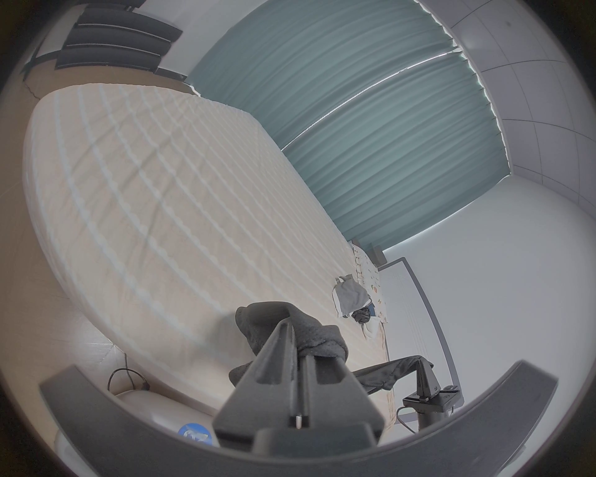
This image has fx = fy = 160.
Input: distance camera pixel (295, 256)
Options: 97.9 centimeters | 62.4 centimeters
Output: 62.4 centimeters
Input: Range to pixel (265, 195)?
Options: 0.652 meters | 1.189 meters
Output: 0.652 meters
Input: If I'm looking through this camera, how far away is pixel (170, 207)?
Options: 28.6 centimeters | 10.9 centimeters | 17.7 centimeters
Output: 28.6 centimeters
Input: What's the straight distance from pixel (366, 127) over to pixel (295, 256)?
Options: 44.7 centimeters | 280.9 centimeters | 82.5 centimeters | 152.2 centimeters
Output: 152.2 centimeters
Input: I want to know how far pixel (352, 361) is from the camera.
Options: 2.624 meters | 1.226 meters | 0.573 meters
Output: 0.573 meters
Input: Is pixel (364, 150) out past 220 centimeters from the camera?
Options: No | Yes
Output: No
